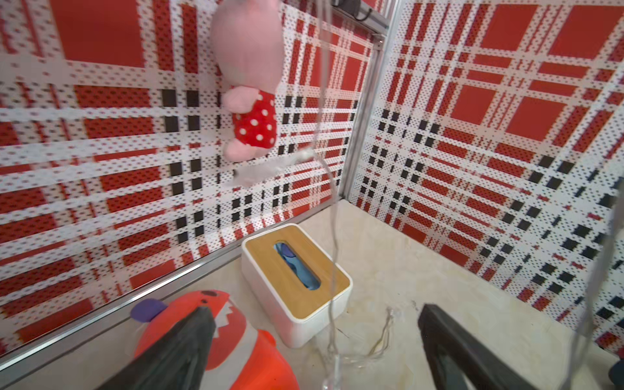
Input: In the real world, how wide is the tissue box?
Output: 13.6 centimeters.
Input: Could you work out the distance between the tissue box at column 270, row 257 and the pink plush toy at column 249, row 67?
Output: 27.0 centimeters.
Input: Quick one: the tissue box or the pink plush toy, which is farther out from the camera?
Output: The tissue box.
